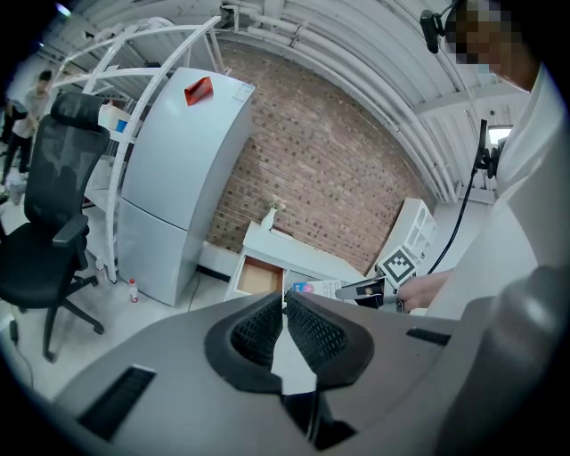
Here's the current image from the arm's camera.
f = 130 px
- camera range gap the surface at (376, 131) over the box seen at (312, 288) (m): 1.05
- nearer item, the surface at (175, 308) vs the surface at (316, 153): surface at (175, 308)
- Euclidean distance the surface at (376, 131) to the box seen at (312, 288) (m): 2.10
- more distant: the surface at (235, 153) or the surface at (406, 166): surface at (406, 166)
